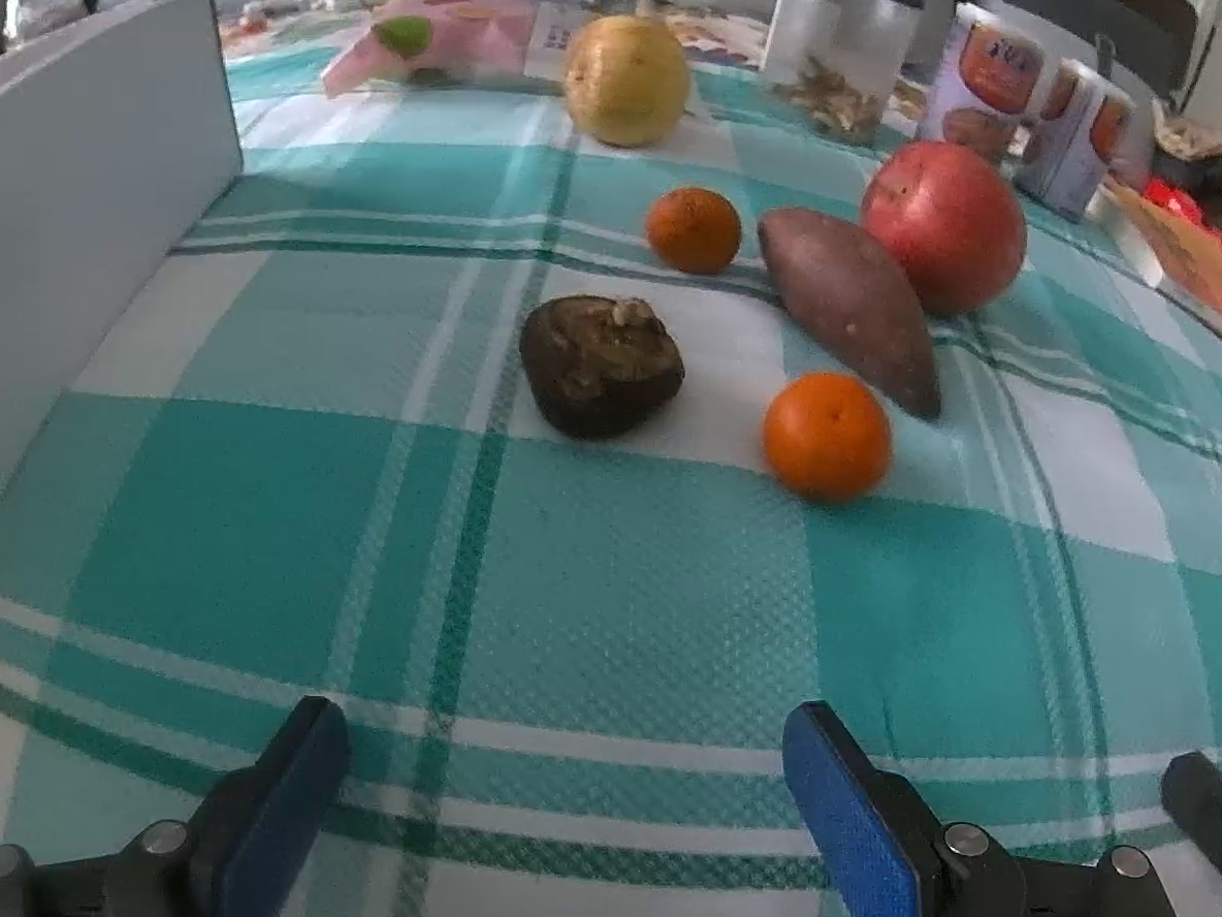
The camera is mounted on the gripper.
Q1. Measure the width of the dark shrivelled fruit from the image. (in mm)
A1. Something like 37 mm.

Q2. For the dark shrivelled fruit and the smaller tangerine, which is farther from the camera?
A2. Farther: the smaller tangerine

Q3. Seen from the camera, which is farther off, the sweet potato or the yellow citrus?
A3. Probably the yellow citrus.

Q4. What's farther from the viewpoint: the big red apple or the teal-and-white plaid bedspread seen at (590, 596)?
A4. The big red apple lies farther out.

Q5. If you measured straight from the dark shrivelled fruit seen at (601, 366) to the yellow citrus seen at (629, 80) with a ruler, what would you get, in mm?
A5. It comes to 171 mm.

